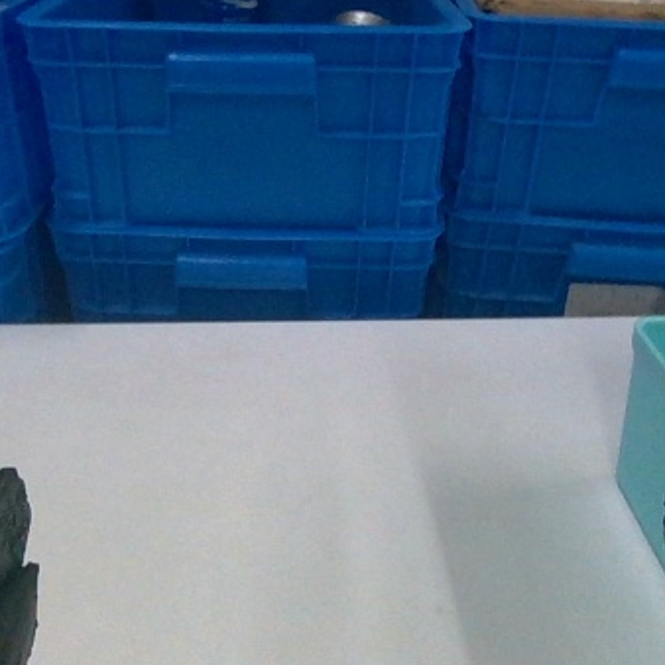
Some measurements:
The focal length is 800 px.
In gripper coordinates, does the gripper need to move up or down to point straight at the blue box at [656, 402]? down
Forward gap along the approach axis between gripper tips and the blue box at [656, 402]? 237 millimetres
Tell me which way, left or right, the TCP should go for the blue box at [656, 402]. right
